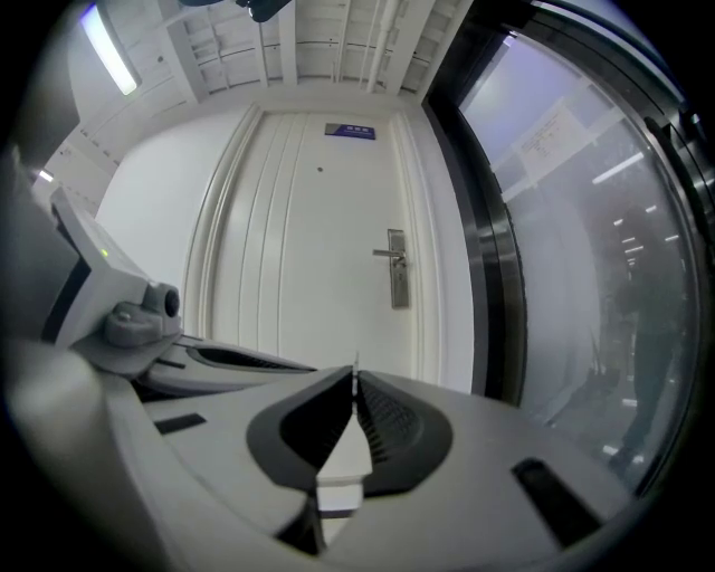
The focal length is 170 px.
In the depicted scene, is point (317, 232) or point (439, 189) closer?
point (317, 232)

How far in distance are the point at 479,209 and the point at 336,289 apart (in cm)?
77.2

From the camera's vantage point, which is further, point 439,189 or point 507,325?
point 439,189

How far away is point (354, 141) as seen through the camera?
744 millimetres

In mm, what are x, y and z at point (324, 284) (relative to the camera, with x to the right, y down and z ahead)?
(-122, 3, 615)

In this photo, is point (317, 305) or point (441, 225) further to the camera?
point (441, 225)

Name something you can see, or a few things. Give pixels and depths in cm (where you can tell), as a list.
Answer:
- key [355,370]
- lock [397,270]: 65.5 cm
- small sign [349,132]: 75.0 cm

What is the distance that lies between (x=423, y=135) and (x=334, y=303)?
1107 millimetres

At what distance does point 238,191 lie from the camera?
0.613 meters

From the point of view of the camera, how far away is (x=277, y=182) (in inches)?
25.47

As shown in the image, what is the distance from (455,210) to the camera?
2.410 ft

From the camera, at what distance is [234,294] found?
55.4cm

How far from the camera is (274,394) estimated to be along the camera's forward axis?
0.062m

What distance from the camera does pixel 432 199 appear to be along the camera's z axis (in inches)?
28.00

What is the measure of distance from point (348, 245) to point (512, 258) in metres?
0.707

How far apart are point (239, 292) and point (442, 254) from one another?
831 millimetres

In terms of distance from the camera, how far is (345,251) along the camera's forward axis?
64.6 cm

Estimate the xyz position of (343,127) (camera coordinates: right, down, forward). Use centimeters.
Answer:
(-7.9, -87.7, 75.1)
